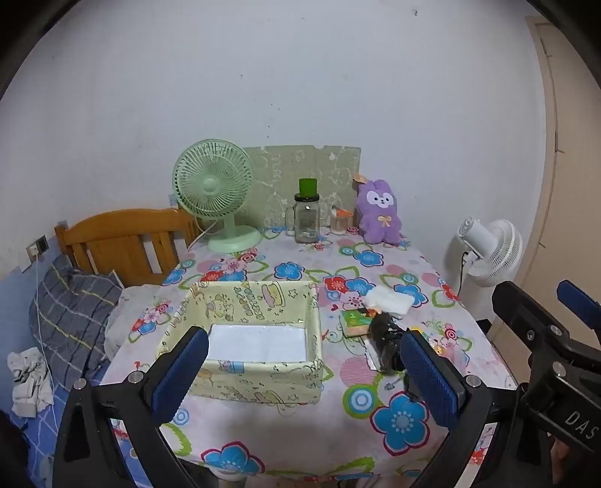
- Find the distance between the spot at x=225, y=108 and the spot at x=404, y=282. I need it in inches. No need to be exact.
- 29 inches
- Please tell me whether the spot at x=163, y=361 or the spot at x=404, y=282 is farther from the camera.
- the spot at x=404, y=282
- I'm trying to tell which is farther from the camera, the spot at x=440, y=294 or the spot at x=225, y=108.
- the spot at x=225, y=108
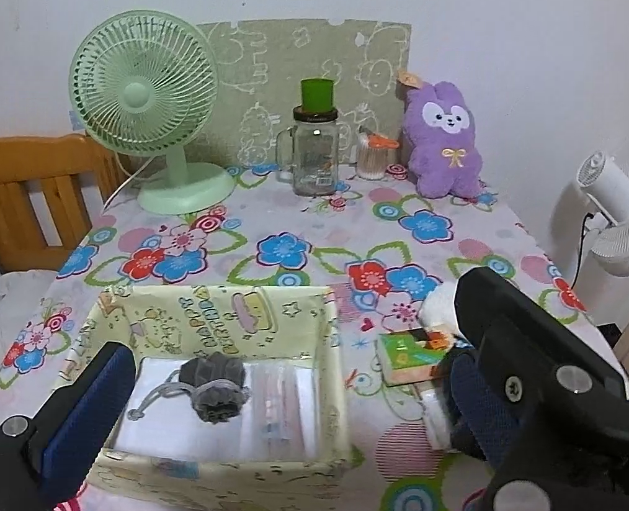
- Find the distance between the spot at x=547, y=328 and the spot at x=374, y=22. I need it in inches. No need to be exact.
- 27 inches
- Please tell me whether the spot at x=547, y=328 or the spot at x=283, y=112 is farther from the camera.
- the spot at x=283, y=112
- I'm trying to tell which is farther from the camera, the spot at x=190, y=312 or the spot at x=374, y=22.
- the spot at x=374, y=22
